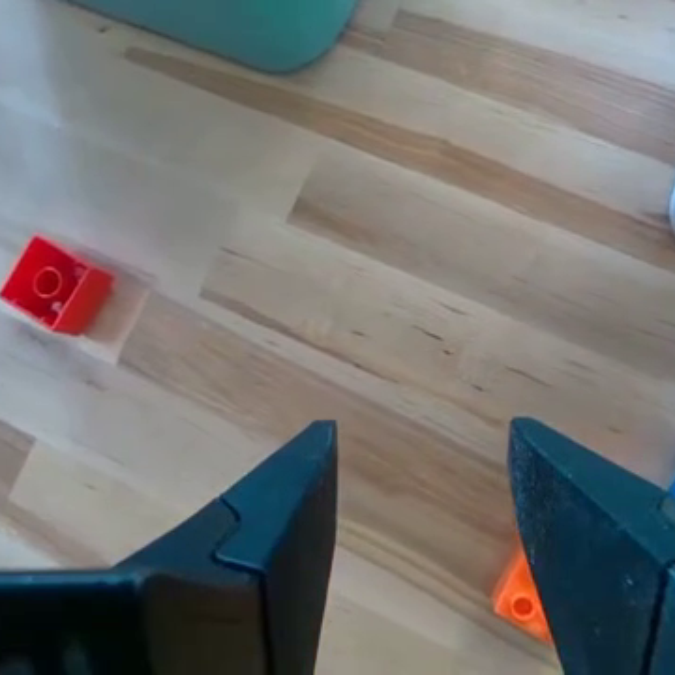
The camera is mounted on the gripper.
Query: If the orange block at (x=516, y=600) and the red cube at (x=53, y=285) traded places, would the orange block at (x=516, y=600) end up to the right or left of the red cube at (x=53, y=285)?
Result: Left.
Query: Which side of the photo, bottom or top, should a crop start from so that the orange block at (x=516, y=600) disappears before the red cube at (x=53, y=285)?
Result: Bottom.
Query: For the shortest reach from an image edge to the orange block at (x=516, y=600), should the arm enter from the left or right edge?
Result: Right.
